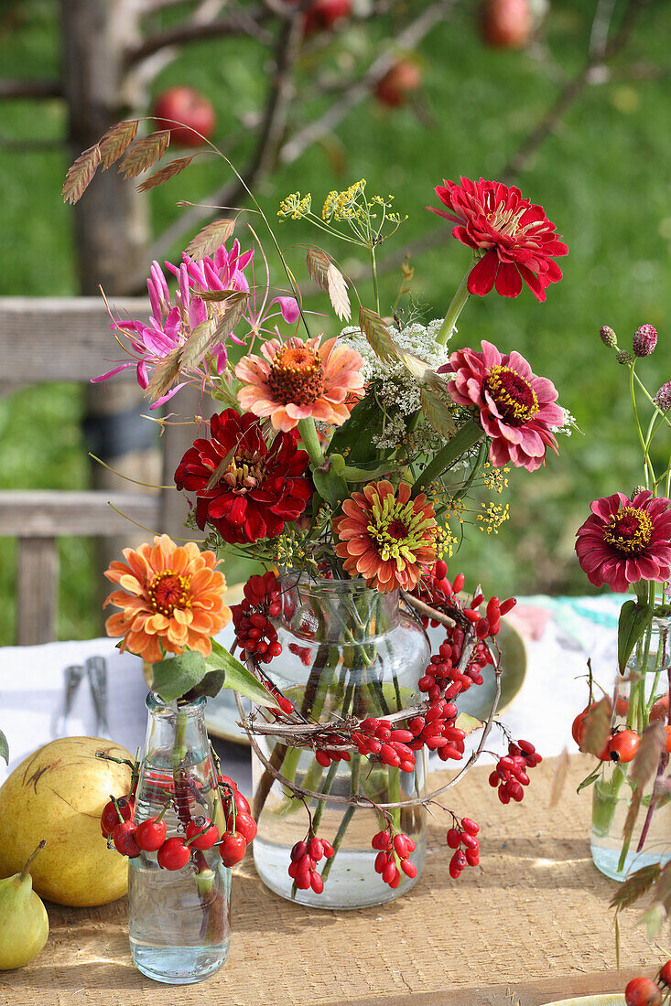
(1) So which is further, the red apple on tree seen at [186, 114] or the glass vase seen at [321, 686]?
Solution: the red apple on tree
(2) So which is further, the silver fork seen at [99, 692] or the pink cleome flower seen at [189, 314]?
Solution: the silver fork
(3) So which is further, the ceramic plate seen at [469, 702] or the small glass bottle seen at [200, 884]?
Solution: the ceramic plate
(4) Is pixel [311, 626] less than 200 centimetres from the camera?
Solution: yes
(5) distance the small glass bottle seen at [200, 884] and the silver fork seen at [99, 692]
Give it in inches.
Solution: 10.9 inches
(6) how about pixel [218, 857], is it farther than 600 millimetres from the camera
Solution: yes
